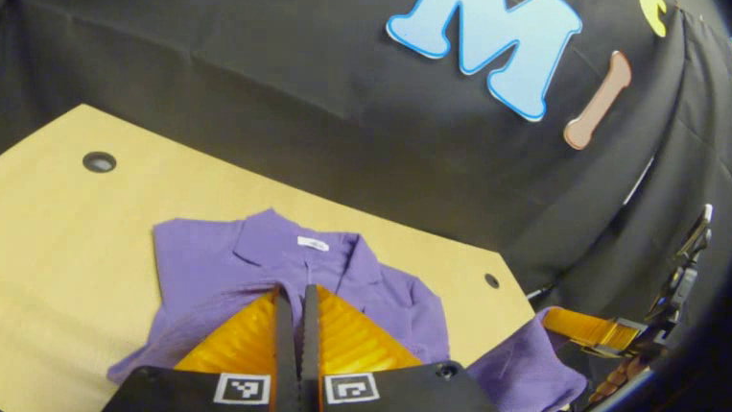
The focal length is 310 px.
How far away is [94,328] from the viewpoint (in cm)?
20.0

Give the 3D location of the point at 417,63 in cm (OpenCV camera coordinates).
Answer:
(10.5, -27.9, 49.0)

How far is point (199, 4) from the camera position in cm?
35.2

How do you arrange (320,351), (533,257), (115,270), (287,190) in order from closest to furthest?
(320,351) < (115,270) < (287,190) < (533,257)

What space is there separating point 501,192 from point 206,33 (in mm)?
765

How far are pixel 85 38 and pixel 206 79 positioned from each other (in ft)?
1.031

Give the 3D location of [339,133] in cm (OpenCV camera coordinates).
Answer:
(-4.9, -15.4, 56.5)

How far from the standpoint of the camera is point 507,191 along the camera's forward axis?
737 millimetres

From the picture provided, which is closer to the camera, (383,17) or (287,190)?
(383,17)

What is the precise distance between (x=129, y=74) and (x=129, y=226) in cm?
36.2

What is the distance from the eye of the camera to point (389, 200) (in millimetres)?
705

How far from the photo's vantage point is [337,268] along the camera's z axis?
494 millimetres

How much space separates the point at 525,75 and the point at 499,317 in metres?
0.590

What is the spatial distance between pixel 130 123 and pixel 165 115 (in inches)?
3.67

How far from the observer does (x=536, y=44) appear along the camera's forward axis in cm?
48.3

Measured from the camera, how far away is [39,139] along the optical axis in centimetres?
28.1

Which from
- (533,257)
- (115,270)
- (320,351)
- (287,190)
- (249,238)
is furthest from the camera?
(533,257)

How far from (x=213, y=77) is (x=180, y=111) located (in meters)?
0.109

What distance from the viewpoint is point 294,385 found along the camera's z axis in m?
0.075

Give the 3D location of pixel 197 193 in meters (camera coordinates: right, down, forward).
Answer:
(-0.278, -0.016, 0.453)

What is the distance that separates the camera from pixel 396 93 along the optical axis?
52.4cm

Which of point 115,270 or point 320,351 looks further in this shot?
point 115,270

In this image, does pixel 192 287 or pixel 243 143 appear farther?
pixel 243 143
